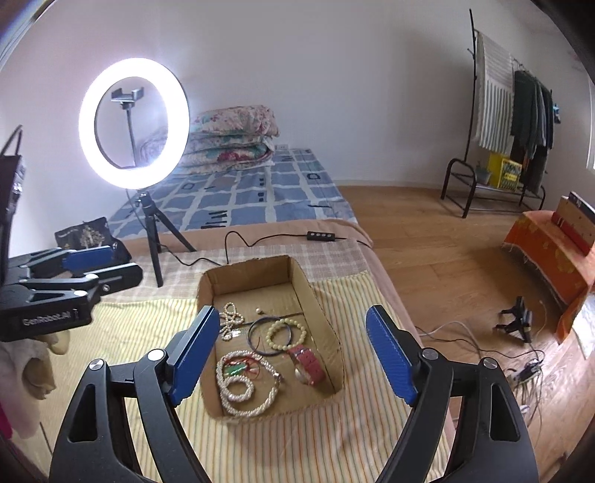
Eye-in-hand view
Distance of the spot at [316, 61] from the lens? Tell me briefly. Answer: Maybe 1.14 m.
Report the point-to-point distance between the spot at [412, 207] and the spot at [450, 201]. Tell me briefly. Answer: My estimate is 0.49 m.
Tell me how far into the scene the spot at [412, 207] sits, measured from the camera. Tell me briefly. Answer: The camera is 1.44 m from the spot at [412, 207].
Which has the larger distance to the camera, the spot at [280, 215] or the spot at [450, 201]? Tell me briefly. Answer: It would be the spot at [450, 201].
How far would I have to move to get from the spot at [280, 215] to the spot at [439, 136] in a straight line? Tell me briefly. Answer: I'd say 1.69 m.
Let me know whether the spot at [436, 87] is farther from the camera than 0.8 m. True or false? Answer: true
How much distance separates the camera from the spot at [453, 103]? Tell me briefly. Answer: I'd estimate 1.26 m.
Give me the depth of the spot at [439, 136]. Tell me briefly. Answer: Somewhere near 1.46 m.
